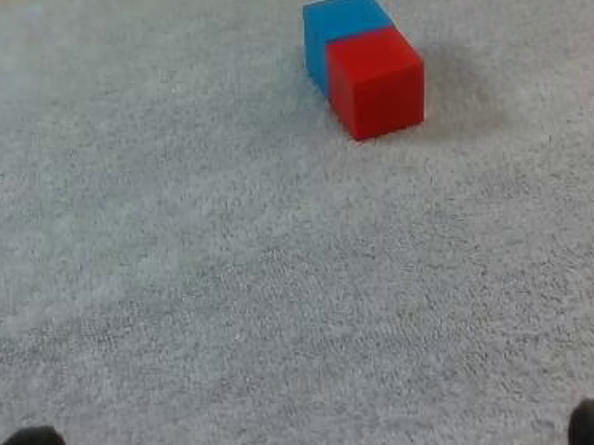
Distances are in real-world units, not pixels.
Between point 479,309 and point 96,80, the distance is 0.277m.
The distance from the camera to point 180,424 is 0.393m.
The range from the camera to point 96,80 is 0.576m.
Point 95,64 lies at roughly 0.588m from the camera.
